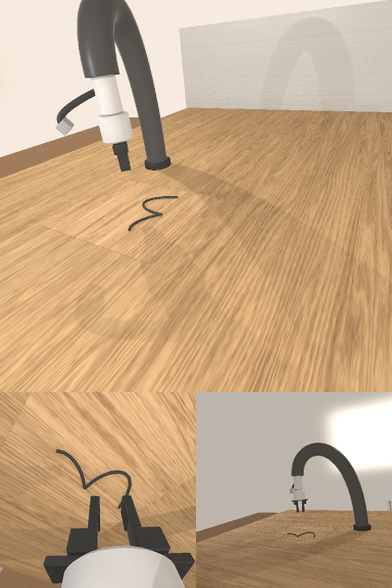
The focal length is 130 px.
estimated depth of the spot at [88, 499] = 286 mm
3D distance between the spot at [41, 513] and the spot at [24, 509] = 38 mm
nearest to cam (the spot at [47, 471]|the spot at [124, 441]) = the spot at [124, 441]
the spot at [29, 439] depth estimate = 214 mm
